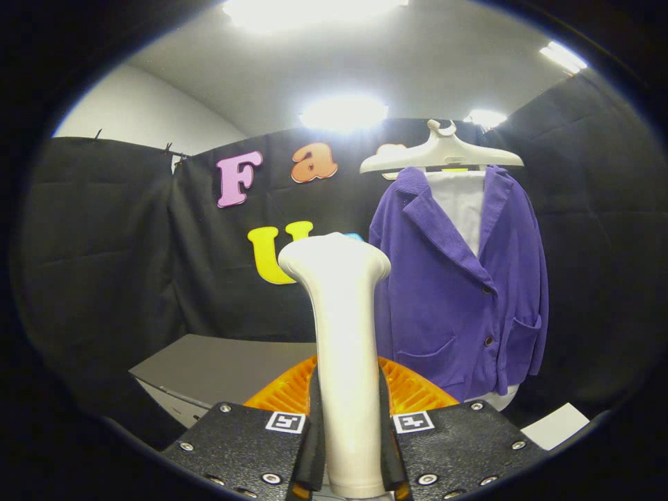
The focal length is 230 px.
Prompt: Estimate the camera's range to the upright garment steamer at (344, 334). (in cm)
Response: 11.3 centimeters

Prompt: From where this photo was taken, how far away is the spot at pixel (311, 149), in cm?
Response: 102.3 centimeters

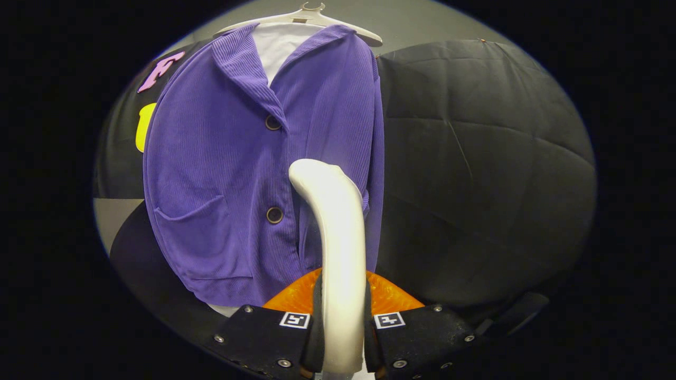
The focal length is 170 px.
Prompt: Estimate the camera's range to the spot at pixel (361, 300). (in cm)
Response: 9.3 centimeters

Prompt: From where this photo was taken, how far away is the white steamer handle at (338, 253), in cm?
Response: 11.3 centimeters

